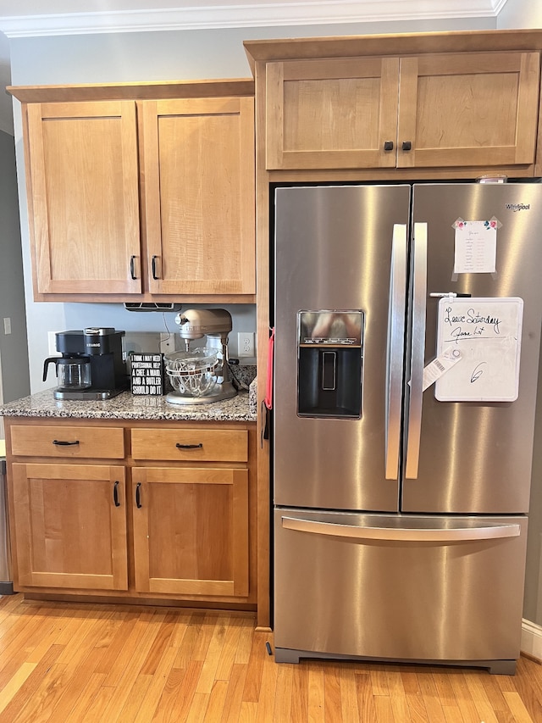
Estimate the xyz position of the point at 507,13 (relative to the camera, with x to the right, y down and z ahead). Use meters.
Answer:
(1.04, -1.52, 2.33)

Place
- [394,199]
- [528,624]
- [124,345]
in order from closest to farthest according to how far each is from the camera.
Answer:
[394,199] → [528,624] → [124,345]

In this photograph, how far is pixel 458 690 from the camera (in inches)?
75.9

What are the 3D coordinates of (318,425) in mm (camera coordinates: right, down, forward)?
(174, 235, 1940)

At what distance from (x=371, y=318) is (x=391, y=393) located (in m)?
0.27

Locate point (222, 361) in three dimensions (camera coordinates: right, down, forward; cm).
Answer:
(-23, 0, 249)

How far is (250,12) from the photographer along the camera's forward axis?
2.52m

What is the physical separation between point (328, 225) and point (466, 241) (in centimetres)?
47

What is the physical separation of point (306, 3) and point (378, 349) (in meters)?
1.74

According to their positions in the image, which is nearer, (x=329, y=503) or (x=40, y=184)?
(x=329, y=503)

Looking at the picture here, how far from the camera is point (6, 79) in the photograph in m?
3.18

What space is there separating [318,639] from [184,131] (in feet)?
7.15

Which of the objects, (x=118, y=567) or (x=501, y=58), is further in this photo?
(x=118, y=567)

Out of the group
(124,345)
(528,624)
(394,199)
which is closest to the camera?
(394,199)

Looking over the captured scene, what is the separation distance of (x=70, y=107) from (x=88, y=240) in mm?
586

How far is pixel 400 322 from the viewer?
182 cm

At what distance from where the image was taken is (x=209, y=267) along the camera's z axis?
2.42m

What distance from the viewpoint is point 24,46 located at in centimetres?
267

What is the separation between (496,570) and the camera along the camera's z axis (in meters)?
1.94

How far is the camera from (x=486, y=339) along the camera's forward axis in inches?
72.0

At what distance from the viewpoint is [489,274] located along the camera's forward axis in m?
1.81

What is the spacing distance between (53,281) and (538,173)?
2.08 m

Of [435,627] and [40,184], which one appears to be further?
[40,184]
